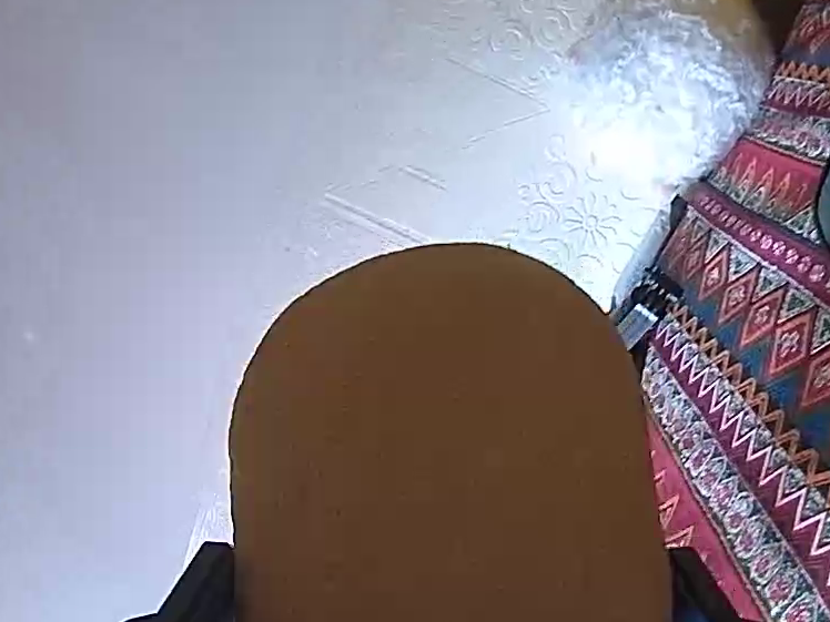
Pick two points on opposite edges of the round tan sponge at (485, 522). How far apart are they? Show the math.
True size ~ 6.5 cm
Edges: (234, 562), (655, 496)
Size in the image = sqrt((655 - 234)**2 + (562 - 496)**2) = 426 px
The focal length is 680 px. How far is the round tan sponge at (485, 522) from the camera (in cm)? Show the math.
Depth = focal length * true size / size in the image = 680 * 6.5 / 426 = 10.4 cm
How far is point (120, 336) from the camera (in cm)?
67.9
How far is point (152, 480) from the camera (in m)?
0.766
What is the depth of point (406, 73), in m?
0.561
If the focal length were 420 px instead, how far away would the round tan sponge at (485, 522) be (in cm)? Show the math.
Depth = focal length * true size / size in the image = 420 * 6.5 / 426 = 6.4 cm
